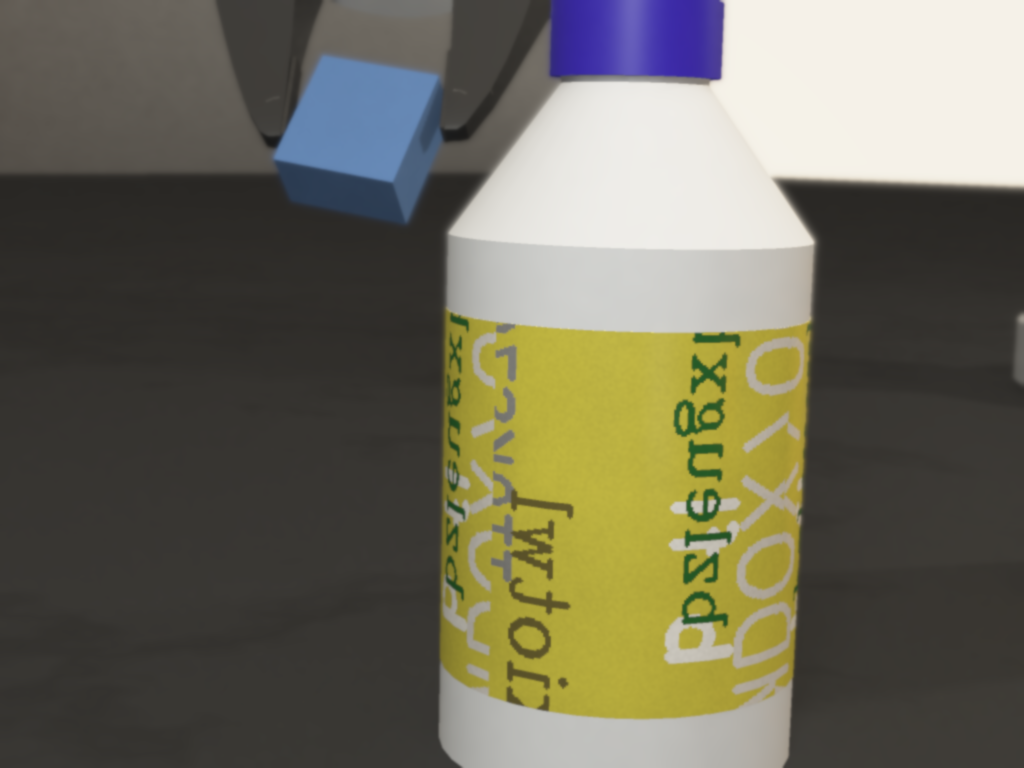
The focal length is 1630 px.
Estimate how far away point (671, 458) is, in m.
0.261
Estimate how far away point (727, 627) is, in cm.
26.9
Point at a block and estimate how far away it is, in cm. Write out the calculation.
Location: (362, 139)
Endpoints: (345, 212), (374, 64)
Span in pixels = sqrt((374 - 345)^2 + (212 - 64)^2) = 151 px
Real span: about 3.6 cm
Distance = focal length * real span / span in pixels = 1630 * 3.6 / 151 = 38.9 cm
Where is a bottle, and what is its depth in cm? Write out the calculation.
Location: (624, 419)
Endpoints: (445, 381), (807, 387)
Span in pixels = sqrt((807 - 445)^2 + (387 - 381)^2) = 362 px
Real span: about 6.2 cm
Distance = focal length * real span / span in pixels = 1630 * 6.2 / 362 = 27.9 cm
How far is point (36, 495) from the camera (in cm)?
48.6
